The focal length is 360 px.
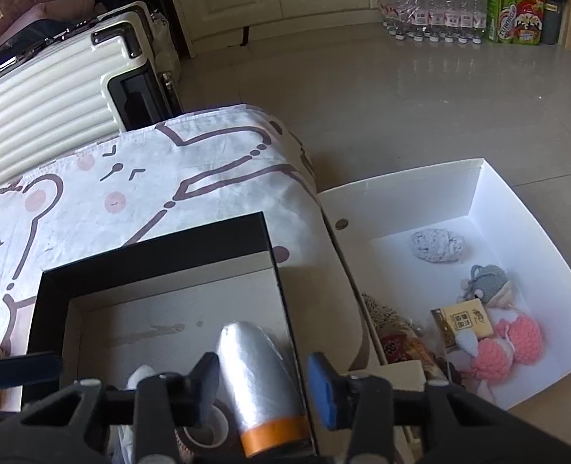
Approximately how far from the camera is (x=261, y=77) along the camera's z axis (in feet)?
3.340

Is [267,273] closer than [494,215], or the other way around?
[267,273]

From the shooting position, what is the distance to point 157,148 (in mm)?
484

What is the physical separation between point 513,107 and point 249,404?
977 millimetres

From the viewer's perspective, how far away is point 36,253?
1.261ft

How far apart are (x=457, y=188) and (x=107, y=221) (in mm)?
486

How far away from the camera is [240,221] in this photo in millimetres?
275

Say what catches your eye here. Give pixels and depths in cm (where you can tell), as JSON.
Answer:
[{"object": "tape roll", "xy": [210, 430]}, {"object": "white box", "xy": [405, 176], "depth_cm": 47.5}, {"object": "small yellow packet", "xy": [463, 320], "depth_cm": 40.8}, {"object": "grey doll", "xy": [487, 281], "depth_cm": 42.6}, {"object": "silver cylinder", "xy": [258, 371], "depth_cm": 21.8}]

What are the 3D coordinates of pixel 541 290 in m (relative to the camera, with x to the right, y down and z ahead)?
(0.334, 0.065, 0.381)

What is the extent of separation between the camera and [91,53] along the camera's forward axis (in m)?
0.425

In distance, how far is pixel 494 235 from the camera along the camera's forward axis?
0.480m

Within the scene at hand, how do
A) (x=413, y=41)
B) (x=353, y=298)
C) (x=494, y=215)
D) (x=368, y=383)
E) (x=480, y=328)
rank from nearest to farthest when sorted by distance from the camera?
(x=368, y=383)
(x=353, y=298)
(x=480, y=328)
(x=494, y=215)
(x=413, y=41)

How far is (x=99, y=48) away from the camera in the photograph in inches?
16.64

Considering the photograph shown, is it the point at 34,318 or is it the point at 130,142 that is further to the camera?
the point at 130,142

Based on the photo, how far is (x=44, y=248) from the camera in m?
0.388

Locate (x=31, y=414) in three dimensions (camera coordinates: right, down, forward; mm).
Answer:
(-57, 39, 59)

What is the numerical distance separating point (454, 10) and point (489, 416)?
1.373 meters

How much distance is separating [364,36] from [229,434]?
1.342m
